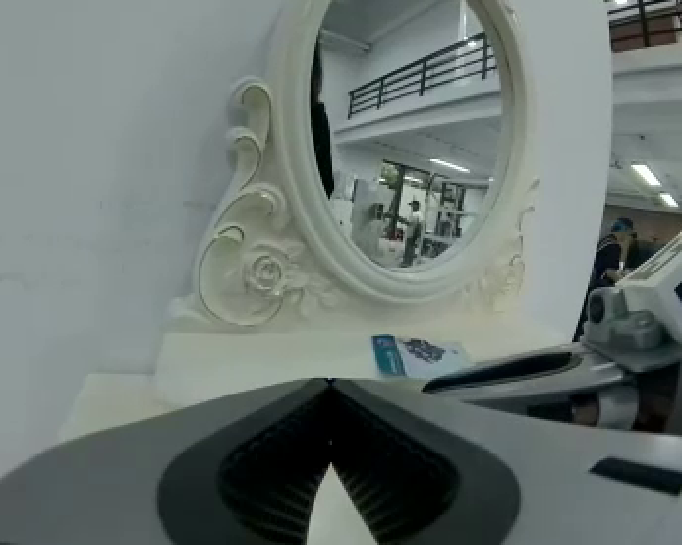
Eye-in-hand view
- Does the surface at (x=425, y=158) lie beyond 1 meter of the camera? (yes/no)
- no
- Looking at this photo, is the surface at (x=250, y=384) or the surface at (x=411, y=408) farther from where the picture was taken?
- the surface at (x=250, y=384)
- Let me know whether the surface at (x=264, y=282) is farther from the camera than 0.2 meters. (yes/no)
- yes
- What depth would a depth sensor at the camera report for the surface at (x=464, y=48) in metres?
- around 0.455 meters
